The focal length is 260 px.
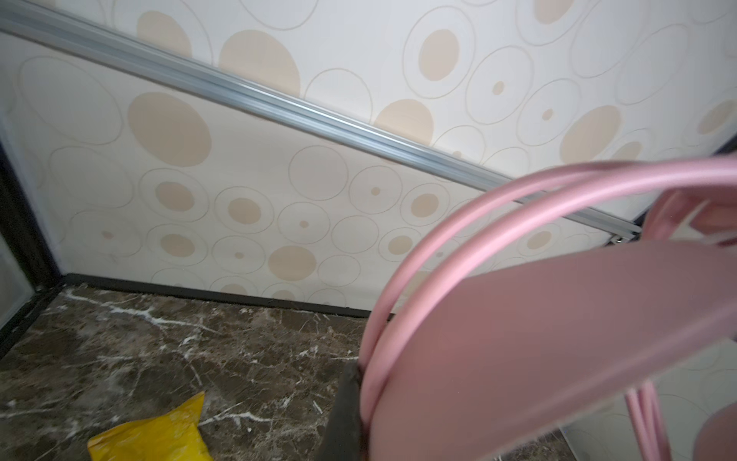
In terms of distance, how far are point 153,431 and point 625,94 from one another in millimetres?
877

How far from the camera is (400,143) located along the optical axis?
41.1 cm

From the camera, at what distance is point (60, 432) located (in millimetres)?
350

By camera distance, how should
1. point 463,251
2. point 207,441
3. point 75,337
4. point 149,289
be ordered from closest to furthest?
point 463,251, point 207,441, point 75,337, point 149,289

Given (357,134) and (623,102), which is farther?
(623,102)

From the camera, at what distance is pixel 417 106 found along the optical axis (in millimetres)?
406

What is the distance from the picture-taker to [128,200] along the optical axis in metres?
0.440

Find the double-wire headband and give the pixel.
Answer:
[439, 239]

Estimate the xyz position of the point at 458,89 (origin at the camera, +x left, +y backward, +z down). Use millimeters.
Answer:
(-144, -398, -203)

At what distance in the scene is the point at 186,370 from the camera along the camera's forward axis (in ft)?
1.482

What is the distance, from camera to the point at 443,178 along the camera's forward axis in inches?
19.71

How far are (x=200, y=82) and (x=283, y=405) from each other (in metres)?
0.497

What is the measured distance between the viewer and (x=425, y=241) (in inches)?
3.43

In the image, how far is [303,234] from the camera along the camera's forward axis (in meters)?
0.541

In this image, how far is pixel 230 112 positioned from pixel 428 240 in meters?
0.400

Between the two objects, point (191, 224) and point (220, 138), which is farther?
point (191, 224)

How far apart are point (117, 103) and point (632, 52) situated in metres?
0.756

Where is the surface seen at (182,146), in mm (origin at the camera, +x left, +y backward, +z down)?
(283, -399, -121)
